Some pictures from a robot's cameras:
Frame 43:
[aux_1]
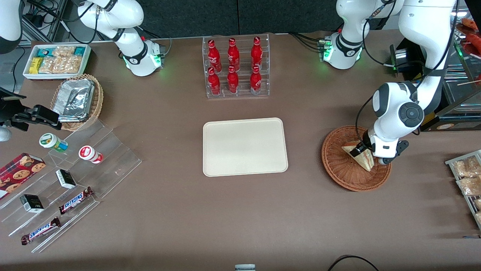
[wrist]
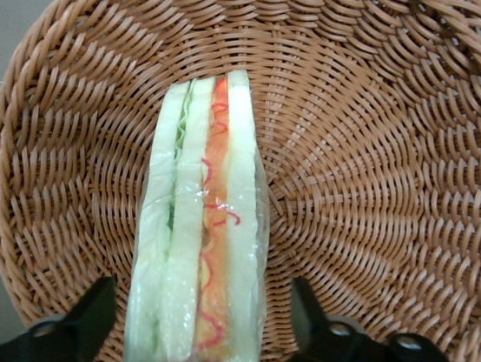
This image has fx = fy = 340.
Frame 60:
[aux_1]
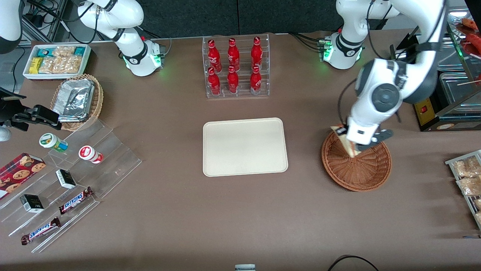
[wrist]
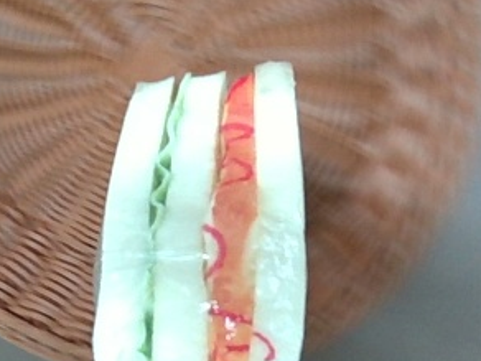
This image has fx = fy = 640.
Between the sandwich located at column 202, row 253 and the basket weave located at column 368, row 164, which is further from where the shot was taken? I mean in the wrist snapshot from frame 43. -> the basket weave
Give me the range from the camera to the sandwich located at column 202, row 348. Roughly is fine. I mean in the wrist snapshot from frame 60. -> 131 mm
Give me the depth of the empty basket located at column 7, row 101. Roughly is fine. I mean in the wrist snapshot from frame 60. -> 340 mm
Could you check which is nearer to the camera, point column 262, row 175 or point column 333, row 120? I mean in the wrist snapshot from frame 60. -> point column 262, row 175
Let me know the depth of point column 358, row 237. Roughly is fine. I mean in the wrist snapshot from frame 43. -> 217 mm
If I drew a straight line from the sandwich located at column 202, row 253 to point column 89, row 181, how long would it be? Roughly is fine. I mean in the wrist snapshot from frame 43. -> 129 mm
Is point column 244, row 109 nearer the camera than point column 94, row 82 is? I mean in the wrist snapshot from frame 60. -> yes
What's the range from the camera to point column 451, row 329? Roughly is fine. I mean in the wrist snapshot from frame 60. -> 324 mm
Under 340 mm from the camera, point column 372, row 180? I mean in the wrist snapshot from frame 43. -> yes
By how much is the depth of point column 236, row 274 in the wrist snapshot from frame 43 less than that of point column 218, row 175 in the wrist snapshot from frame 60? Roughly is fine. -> 36 mm
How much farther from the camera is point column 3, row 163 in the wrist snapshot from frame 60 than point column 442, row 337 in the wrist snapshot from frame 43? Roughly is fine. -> 146 mm
